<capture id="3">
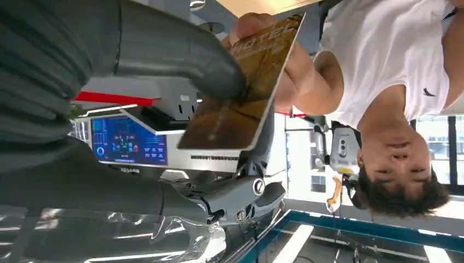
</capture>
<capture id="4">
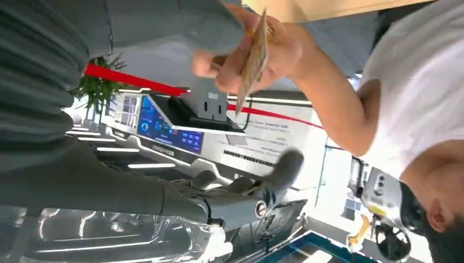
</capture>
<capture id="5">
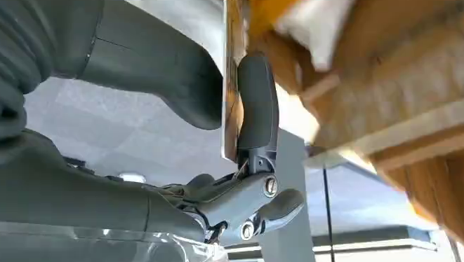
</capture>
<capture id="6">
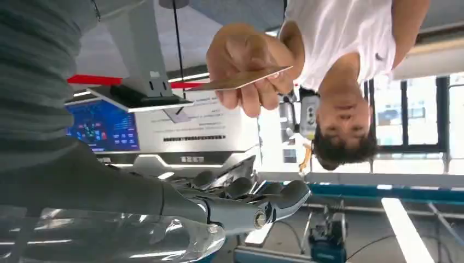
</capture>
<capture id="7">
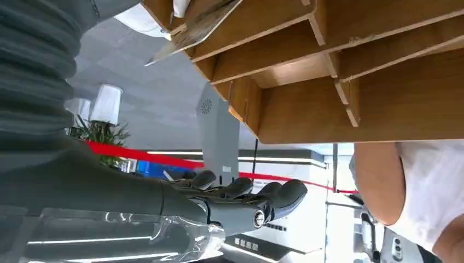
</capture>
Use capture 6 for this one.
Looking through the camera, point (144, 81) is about 1.20 m away.
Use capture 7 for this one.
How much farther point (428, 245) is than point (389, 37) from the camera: 0.50 m.
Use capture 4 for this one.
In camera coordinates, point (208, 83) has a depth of 1.23 m.
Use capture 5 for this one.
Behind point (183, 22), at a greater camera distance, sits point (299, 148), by 1.26 m.
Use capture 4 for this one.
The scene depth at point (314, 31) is 2.20 m.
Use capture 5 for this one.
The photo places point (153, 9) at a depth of 0.15 m.
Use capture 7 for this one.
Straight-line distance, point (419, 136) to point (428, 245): 0.70 m.
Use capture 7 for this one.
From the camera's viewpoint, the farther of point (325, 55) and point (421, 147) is point (421, 147).
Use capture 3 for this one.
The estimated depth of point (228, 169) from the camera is 5.65 m.
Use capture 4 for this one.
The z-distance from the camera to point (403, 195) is 1.38 m.
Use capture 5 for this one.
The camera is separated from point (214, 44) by 0.17 m.
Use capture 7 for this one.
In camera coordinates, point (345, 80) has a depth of 0.15 m.
